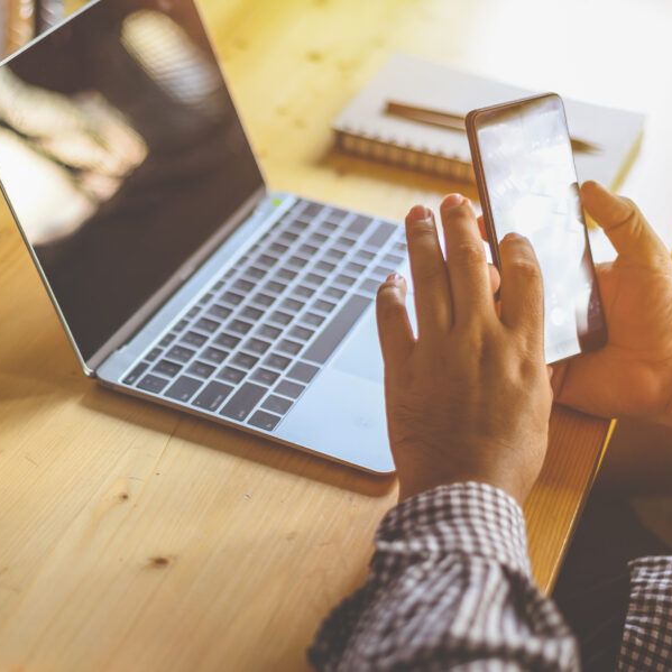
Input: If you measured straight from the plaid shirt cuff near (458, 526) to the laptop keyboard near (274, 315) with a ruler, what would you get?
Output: 269 mm
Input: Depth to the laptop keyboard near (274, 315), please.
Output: 1107 mm
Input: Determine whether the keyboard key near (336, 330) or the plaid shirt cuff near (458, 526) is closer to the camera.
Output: The plaid shirt cuff
